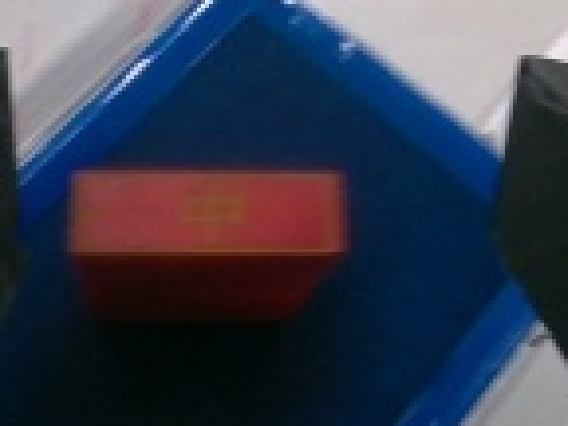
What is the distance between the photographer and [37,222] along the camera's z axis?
14.1 centimetres

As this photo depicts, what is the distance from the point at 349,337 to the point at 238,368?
1.9 centimetres

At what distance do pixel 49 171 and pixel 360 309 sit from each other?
5.7cm

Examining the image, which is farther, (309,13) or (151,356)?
(309,13)

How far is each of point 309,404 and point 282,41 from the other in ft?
0.215

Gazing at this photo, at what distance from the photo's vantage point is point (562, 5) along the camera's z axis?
0.615ft

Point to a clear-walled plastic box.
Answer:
(353, 147)

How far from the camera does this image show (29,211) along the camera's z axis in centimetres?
14.1

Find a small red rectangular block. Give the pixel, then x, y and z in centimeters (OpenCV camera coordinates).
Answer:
(211,242), at (-1.0, 0.4, 11.1)

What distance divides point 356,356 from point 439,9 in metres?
0.080

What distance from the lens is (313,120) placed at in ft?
0.508

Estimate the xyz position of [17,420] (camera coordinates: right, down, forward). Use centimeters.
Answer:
(-4.2, 3.2, 13.1)

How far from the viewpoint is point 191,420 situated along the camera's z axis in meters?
0.135

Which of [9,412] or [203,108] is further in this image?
[203,108]

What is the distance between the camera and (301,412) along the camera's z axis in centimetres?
13.8

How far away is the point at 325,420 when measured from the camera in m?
0.138

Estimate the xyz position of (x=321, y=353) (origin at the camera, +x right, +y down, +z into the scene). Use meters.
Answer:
(0.006, 0.023, 0.142)

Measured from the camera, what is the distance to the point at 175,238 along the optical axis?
0.110 m
